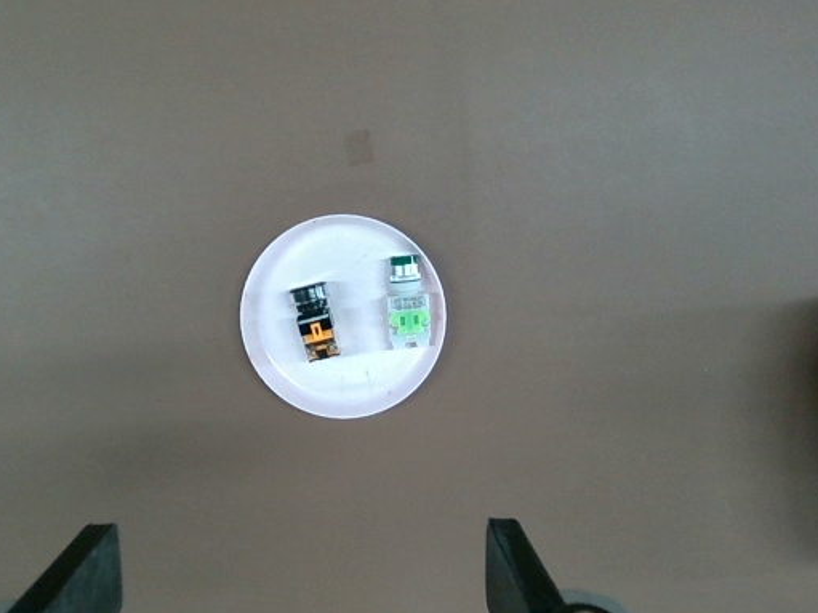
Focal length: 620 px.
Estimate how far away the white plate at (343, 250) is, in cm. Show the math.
True size ≈ 18.5 cm
Edge pixels: (240, 316), (444, 316)
Size in the image = 444 - 240 = 204 px
Depth = focal length × true size / size in the image = 620 × 18.5 / 204 = 56.2 cm
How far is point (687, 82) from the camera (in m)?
0.541
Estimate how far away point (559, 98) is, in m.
0.545
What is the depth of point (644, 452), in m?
0.579
